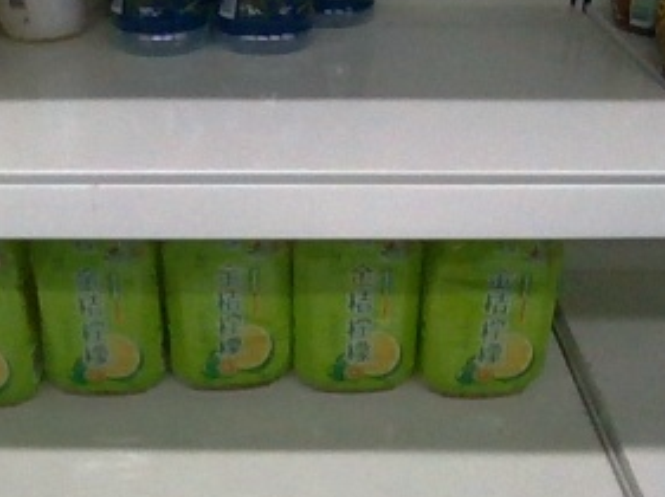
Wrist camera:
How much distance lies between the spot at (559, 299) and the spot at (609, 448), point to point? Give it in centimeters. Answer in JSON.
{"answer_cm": 20}
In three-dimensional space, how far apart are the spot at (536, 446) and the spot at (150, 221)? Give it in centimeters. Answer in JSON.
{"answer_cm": 37}
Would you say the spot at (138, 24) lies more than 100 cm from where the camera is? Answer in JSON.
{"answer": false}
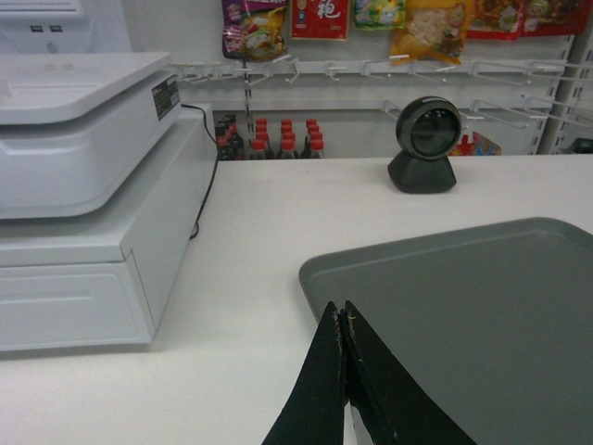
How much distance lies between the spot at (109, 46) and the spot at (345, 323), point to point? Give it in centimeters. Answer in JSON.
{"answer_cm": 62}
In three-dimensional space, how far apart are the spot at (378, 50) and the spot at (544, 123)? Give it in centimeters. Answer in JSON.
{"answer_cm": 59}
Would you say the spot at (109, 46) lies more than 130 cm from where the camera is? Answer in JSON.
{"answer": false}
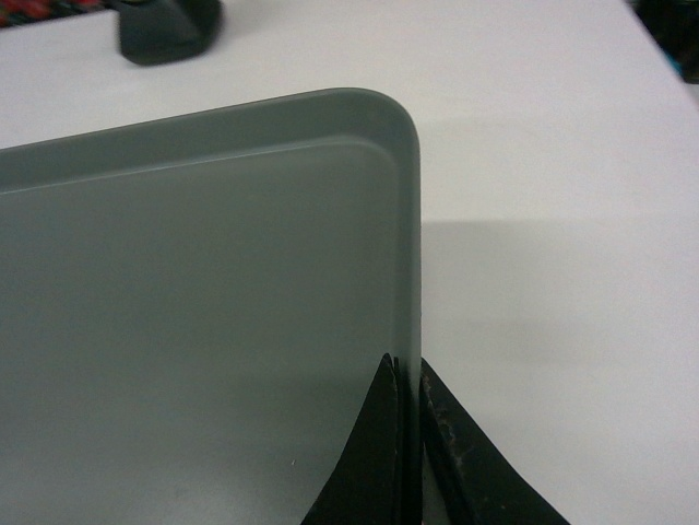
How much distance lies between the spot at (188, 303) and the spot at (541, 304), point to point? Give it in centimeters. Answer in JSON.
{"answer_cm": 16}
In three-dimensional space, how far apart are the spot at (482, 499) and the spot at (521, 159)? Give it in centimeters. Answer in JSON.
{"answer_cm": 25}
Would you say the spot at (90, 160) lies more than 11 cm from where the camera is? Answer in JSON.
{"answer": true}
